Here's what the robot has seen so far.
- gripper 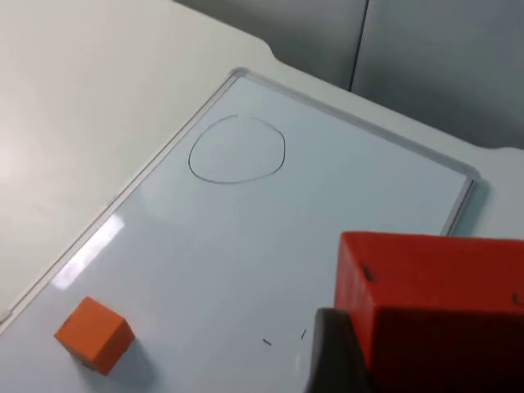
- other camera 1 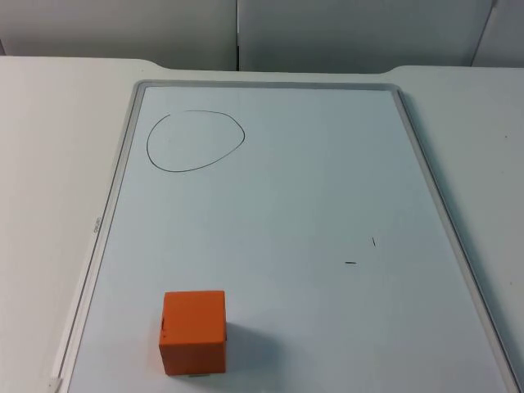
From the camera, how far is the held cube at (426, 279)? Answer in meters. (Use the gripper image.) 0.100 m
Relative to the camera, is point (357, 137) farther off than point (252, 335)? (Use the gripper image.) Yes
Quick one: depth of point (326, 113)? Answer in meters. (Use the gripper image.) 0.735 m
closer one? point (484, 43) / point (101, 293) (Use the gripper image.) Point (101, 293)
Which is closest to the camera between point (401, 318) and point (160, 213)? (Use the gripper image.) Point (401, 318)
